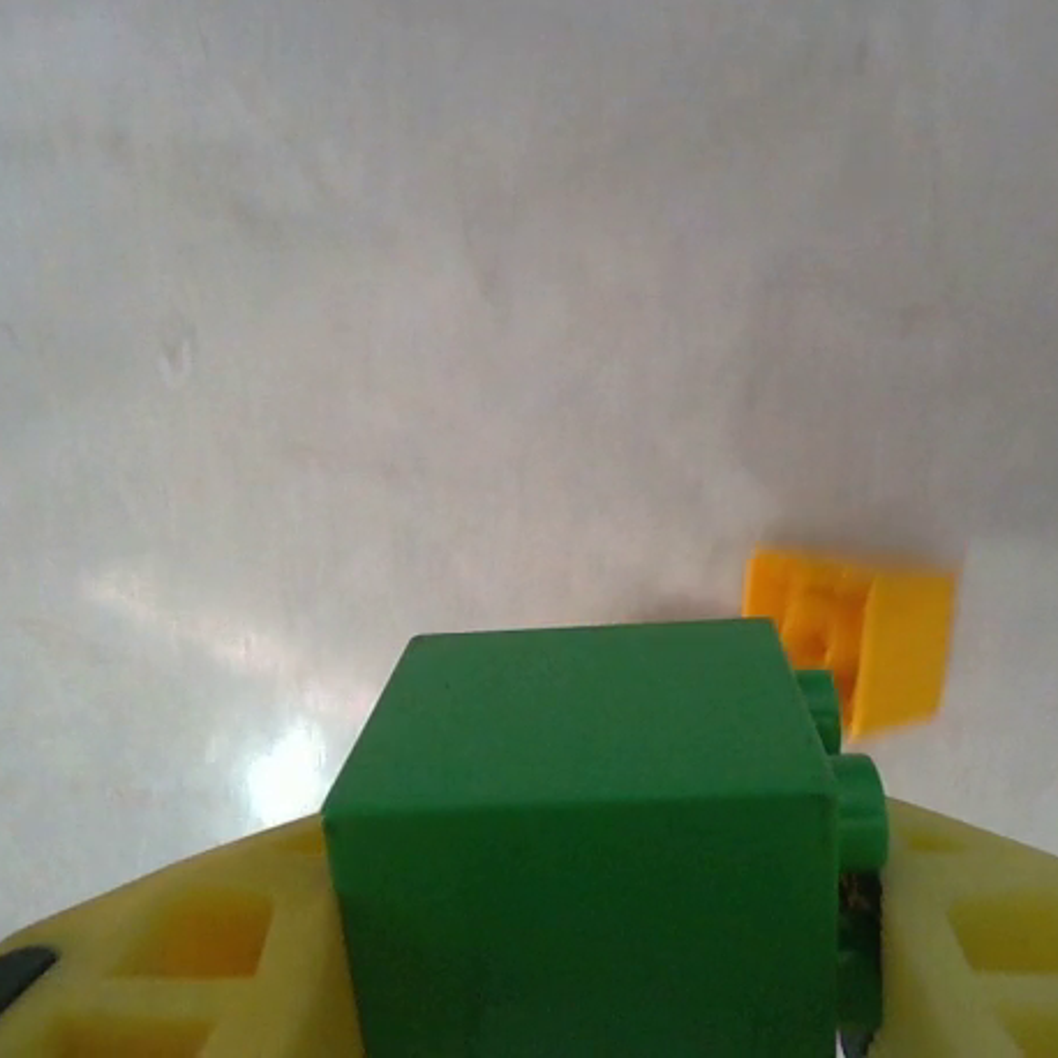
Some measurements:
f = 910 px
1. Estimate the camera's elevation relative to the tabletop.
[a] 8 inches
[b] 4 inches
a
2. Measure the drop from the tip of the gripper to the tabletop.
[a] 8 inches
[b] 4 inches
b
